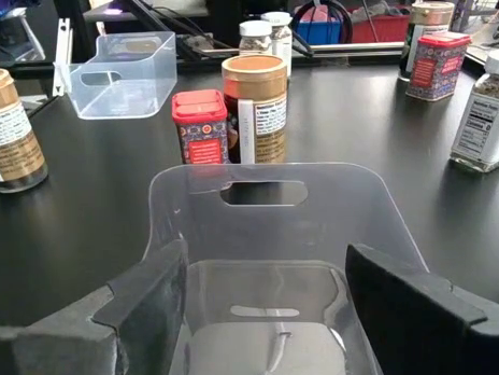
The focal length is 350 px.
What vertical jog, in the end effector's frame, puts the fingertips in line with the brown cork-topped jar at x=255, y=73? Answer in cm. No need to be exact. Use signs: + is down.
-5
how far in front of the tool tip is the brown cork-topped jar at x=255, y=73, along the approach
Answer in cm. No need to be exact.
21
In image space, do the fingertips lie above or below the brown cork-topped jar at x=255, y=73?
Below
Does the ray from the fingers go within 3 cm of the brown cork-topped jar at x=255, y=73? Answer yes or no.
No
